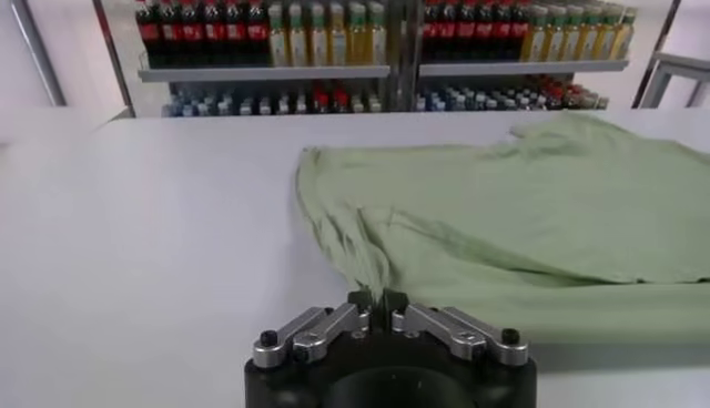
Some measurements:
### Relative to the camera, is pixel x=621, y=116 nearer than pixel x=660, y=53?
Yep.

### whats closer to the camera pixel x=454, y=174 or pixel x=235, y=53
Pixel x=454, y=174.

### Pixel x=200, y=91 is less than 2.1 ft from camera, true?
Nope.

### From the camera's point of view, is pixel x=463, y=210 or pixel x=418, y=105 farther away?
Pixel x=418, y=105.

